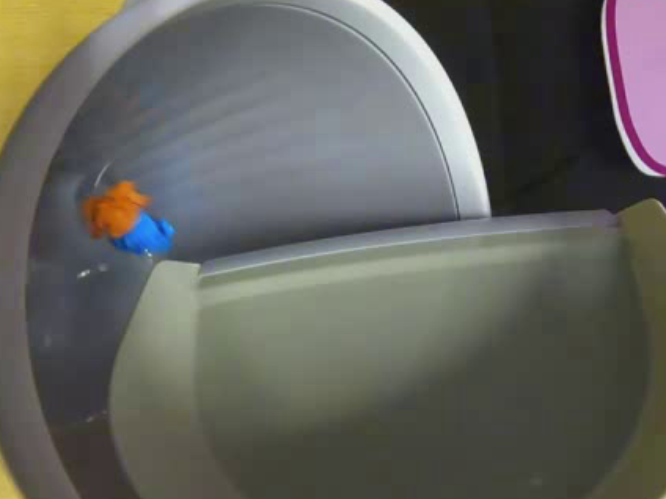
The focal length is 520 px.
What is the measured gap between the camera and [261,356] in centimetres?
18.4

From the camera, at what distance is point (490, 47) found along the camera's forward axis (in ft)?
1.269

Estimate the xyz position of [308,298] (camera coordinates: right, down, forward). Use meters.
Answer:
(-0.009, 0.021, 0.191)

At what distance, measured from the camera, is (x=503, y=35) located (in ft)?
1.239

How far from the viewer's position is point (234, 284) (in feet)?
0.664

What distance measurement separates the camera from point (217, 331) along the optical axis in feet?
0.636

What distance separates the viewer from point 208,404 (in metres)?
0.176

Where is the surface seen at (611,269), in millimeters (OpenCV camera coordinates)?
(104, 4, 169)

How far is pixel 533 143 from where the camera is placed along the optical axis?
39.1 centimetres

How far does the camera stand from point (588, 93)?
35.1cm

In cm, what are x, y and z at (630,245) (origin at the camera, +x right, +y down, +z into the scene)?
(11.4, -0.7, 17.2)

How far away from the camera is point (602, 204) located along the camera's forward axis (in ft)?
1.198
